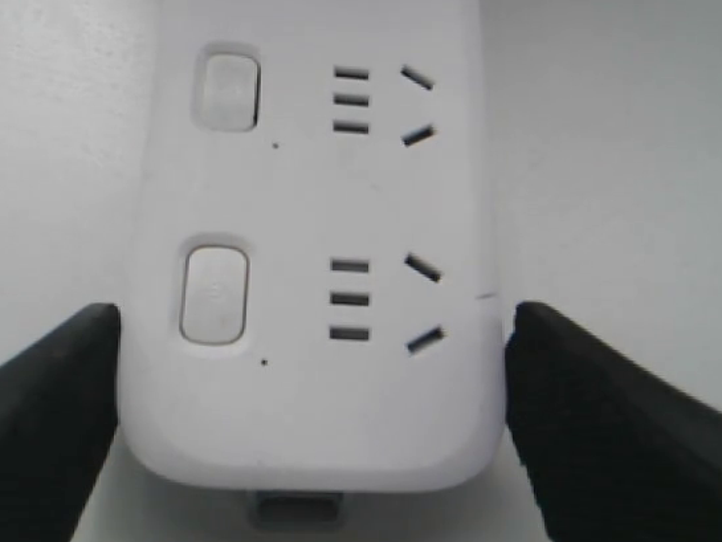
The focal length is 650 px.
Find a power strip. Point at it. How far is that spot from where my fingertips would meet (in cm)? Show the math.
Where the fingertips would meet: at (321, 377), depth ≈ 12.0 cm
Power strip: at (313, 346), depth ≈ 11.3 cm
Ahead = object depth − fingertip depth = 11.3 − 12.0 = -0.7 cm
Right of the fingertips ≈ -0.2 cm
Down from the fingertips ≈ -0.7 cm
Distance = √(ahead² + right² + down²) = √((-0.7)² + (-0.2)² + (-0.7)²) = 1.0 cm
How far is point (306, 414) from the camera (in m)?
0.110
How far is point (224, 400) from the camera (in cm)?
11.0
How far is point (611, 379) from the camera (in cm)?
9.0
